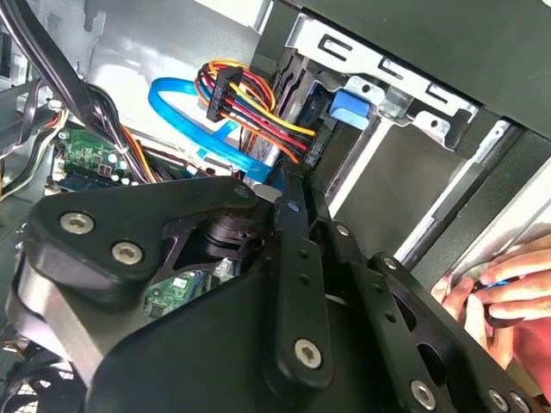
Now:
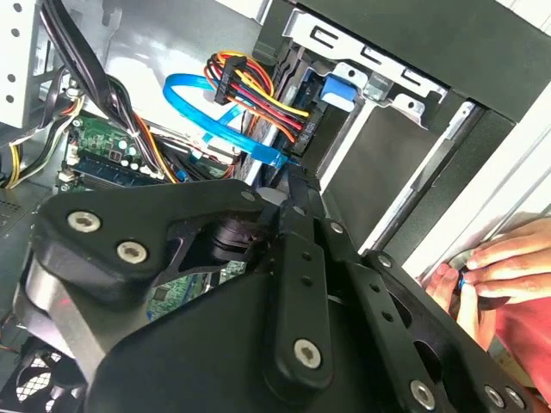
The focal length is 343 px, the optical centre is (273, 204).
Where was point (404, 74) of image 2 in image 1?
[428, 90]
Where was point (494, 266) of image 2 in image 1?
[511, 284]
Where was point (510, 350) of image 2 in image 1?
[522, 364]
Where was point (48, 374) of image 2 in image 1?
[37, 401]
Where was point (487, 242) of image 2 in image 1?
[502, 255]
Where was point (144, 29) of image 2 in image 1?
[133, 35]
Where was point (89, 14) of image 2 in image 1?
[69, 18]
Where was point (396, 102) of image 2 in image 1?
[417, 121]
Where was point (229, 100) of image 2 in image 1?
[223, 116]
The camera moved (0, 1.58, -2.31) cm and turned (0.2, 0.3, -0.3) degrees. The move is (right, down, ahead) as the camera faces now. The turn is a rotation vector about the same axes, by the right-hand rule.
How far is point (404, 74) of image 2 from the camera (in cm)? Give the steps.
Same point in image 1: (428, 90)
Lens distortion: small
With the camera's turn undone = (428, 90) rotated by (-0.2, -0.3, 0.3) degrees = (426, 92)
Shift in x = 426 − 404 = 22 px
Pixels from centre = 426 − 273 = 153 px
Depth = (focal length × move right − pixels from centre × move ahead) / shift = (343 × 0 − 153 × (-2.31)) / 22 = (0 − (-353.43)) / 22 = 353.43 / 22 = 16.1 cm
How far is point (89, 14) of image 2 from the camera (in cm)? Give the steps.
Same point in image 1: (69, 18)
Lens distortion: small
With the camera's turn undone = (69, 18) rotated by (-0.2, -0.3, 0.3) degrees = (68, 18)
Shift in x = 68 − 89 = -21 px
Pixels from centre = 68 − 273 = -205 px
Depth = (focal length × move right − pixels from centre × move ahead) / shift = (343 × 0 − (-205) × (-2.31)) / (-21) = (0 − 473.55) / (-21) = -473.55 / (-21) = 22.6 cm
